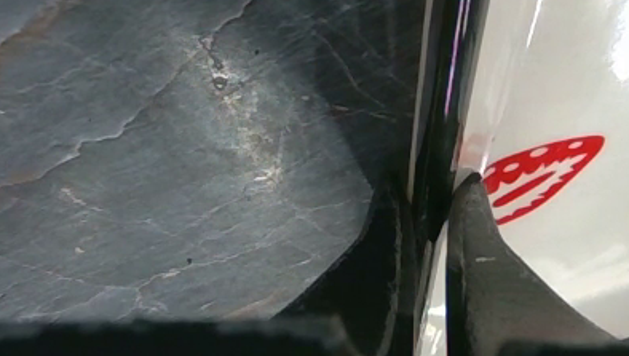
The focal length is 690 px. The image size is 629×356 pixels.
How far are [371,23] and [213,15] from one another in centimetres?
2.5

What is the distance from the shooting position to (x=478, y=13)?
10.4 centimetres

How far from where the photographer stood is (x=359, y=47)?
11.4 cm

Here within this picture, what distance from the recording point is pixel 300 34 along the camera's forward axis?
4.32 inches

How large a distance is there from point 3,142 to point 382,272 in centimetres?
6.3

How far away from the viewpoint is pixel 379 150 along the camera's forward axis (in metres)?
0.140

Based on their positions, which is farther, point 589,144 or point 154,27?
point 589,144

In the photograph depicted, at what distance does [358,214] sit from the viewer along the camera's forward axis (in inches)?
6.28

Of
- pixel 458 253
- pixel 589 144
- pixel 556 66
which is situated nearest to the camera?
pixel 458 253

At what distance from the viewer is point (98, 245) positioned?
146mm

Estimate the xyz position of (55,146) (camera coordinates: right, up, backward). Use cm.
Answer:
(-4.1, 0.6, -12.0)

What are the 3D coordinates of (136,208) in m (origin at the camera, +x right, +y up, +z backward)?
(-0.032, -0.005, -0.139)

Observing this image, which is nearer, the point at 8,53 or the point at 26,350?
the point at 26,350

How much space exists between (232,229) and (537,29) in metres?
0.076

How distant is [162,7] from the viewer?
0.330ft

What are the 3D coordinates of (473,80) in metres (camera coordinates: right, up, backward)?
(0.028, 0.017, -0.120)

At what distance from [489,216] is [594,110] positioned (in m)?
0.042

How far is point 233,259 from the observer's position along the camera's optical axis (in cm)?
16.3

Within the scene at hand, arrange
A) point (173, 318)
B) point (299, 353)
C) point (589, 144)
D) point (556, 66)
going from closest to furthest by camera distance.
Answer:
1. point (299, 353)
2. point (556, 66)
3. point (589, 144)
4. point (173, 318)

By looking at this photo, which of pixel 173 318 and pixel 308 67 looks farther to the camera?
pixel 173 318

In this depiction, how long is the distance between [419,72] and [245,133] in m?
0.033

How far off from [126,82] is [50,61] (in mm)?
11

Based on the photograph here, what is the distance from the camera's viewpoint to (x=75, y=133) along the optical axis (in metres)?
0.119
